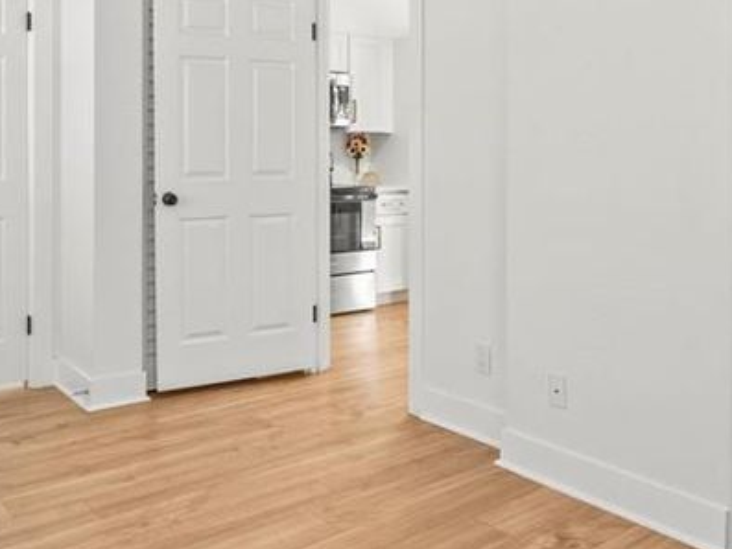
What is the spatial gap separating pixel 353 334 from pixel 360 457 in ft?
7.27

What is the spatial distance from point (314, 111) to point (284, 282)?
3.08 ft

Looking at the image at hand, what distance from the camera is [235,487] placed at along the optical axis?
3239 mm

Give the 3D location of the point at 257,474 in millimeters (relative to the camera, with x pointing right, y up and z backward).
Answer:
(-398, -727, -3349)

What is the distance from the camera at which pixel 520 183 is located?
3.17 meters

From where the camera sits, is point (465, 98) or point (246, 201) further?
point (246, 201)

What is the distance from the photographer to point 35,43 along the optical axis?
4317 mm

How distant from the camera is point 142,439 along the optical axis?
377 cm

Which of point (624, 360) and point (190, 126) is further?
point (190, 126)

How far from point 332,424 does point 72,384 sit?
1.39 meters

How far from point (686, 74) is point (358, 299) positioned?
398 cm

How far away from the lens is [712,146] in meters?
2.51

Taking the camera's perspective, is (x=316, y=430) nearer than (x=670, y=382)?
No

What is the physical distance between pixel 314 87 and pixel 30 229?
163 cm

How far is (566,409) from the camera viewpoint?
310 centimetres

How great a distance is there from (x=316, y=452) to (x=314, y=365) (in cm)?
120

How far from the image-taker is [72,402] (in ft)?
14.1

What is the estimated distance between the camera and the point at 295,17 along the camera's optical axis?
4425 millimetres

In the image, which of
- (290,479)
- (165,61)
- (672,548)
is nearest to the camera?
(672,548)

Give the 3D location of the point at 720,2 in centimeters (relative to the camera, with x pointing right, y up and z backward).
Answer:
(108, 83, -243)

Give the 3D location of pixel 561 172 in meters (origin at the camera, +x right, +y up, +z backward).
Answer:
(0.71, 0.38, -3.00)

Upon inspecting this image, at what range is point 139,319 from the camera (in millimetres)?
4279

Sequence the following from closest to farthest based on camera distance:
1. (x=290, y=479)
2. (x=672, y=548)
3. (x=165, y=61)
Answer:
1. (x=672, y=548)
2. (x=290, y=479)
3. (x=165, y=61)
